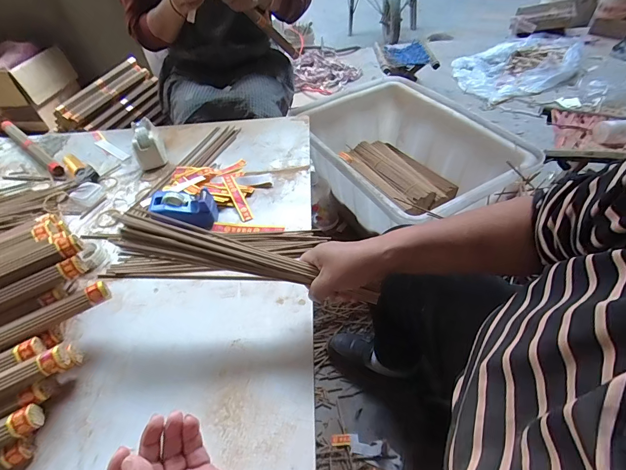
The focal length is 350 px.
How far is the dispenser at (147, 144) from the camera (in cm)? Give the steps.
Opposite edges: (140, 120), (158, 169)
True span ≈ 10.7 cm
Apparent span = sqrt((158 - 140)^2 + (169 - 120)^2) = 52 px
Distance from the camera = focal length * true span / apparent span = 350 * 10.7 / 52 = 72.0 cm
